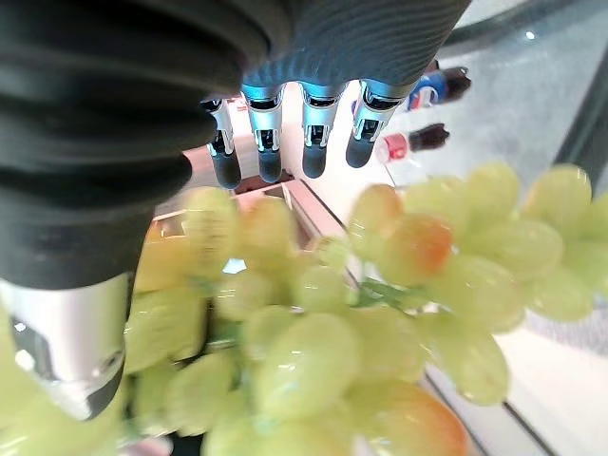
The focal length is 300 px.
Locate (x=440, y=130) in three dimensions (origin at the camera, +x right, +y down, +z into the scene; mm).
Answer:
(332, -255, 675)

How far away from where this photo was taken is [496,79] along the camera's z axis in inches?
23.31

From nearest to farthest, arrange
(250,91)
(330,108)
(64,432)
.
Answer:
(64,432)
(250,91)
(330,108)

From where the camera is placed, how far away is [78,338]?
5.6cm

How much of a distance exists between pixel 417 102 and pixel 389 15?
1.988ft

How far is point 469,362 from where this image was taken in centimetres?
8.8

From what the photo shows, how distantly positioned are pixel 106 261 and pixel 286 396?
5.7 centimetres

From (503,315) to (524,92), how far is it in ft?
2.186

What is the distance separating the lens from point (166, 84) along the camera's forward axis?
0.159 ft

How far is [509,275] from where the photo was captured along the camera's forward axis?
3.44 inches

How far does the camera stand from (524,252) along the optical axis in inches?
3.36

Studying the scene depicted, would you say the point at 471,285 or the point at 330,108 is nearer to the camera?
the point at 471,285

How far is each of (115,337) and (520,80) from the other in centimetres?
74.4

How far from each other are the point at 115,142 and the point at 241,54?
29 mm

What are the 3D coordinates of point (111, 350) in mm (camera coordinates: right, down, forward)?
(-39, 23, 65)

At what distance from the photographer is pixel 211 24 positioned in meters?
0.047

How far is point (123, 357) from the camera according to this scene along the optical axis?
7.1 cm

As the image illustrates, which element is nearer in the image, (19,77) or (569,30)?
(19,77)

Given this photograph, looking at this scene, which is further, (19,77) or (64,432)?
(64,432)

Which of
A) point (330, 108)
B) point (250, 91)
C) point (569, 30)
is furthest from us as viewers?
point (569, 30)

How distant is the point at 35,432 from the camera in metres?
0.079

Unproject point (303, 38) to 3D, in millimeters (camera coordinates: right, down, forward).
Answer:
(3, -47, 69)

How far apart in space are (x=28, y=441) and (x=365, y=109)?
0.552 feet
